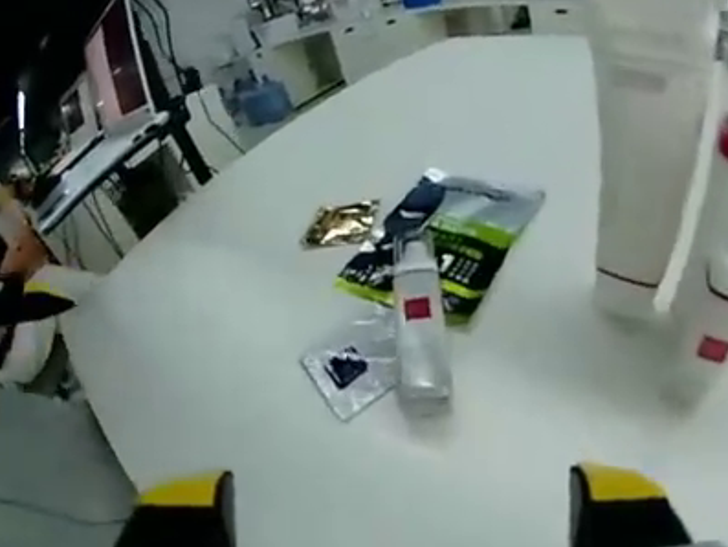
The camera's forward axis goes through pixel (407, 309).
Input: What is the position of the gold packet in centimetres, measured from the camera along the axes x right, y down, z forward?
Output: (-5.7, -6.9, 34.1)
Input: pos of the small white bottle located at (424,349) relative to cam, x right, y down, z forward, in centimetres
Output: (1.2, 2.4, 19.1)
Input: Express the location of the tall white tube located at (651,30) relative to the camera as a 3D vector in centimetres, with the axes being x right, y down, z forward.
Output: (9.6, -10.4, 9.5)
